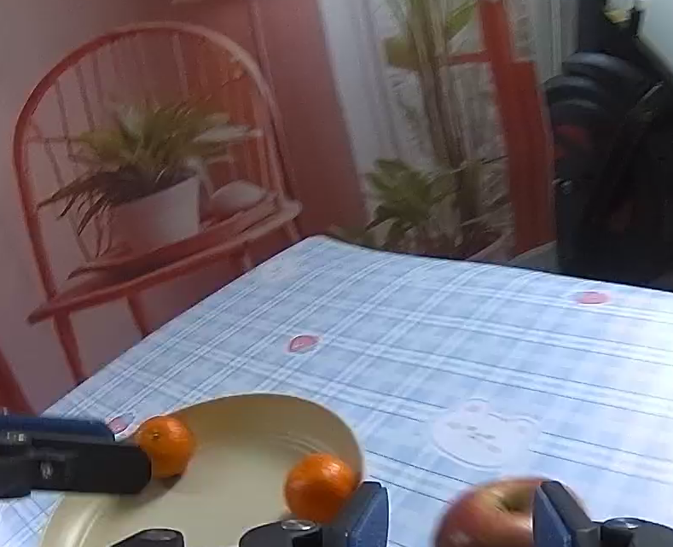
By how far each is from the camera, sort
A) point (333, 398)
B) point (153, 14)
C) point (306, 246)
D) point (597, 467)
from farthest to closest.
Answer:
point (153, 14) → point (306, 246) → point (333, 398) → point (597, 467)

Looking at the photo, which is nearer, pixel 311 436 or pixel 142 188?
pixel 311 436

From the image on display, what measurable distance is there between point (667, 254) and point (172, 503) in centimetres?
101.5

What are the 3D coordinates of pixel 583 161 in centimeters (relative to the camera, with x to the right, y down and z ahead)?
(47.1, -22.7, 117.7)

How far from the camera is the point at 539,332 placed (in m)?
0.419

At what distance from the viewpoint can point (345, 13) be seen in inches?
37.12

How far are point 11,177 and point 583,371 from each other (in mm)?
798

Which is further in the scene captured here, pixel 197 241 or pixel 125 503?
pixel 197 241

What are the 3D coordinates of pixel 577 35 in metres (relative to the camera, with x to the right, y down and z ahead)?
(0.430, -0.459, 1.089)

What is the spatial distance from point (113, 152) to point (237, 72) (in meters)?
0.211

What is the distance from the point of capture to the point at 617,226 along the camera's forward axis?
45.22 inches

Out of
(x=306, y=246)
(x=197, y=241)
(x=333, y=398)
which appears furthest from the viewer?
(x=197, y=241)

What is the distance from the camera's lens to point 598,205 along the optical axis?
45.64 inches

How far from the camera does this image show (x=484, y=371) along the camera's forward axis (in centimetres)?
39.6

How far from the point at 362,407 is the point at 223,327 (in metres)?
0.200

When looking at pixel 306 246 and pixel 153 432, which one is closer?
pixel 153 432

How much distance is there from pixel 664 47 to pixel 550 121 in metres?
0.320

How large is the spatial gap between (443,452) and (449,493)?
0.033 meters

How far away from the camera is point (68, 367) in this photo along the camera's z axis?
946 mm

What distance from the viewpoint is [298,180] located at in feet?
3.276

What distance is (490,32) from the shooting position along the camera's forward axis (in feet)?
3.383

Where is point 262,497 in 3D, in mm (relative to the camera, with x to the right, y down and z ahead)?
(-42, 118, 330)

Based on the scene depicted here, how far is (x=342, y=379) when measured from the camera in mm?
432
